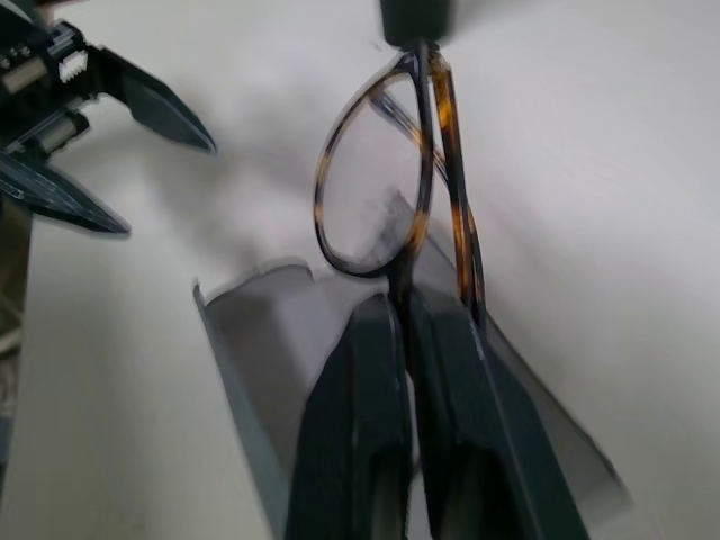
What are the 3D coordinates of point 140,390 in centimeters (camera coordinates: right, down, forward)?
(-10.4, 5.9, 21.0)

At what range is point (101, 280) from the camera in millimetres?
255

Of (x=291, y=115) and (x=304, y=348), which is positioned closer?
(x=304, y=348)

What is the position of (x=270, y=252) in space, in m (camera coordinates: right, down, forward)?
(-0.048, -0.008, 0.249)

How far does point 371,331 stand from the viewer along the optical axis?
0.074 m

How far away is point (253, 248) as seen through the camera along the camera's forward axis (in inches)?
9.97

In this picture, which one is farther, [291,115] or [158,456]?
[291,115]

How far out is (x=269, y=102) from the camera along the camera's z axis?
33.3cm

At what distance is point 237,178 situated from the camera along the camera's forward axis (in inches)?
11.40

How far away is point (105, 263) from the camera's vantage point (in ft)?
0.861

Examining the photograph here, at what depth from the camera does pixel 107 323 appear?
236 mm

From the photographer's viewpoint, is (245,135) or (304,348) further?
(245,135)

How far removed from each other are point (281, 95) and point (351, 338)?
0.999ft

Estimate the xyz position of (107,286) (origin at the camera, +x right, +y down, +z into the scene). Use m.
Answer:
(-0.142, 0.011, 0.252)

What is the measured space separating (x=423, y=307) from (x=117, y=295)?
8.74 inches

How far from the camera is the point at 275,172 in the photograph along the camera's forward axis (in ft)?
0.945

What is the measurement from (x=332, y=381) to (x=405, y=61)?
0.238 feet

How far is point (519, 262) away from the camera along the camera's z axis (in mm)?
222

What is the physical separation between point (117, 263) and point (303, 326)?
0.421 ft

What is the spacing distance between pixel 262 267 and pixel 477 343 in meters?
0.188

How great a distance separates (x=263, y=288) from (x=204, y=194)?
9.5 centimetres
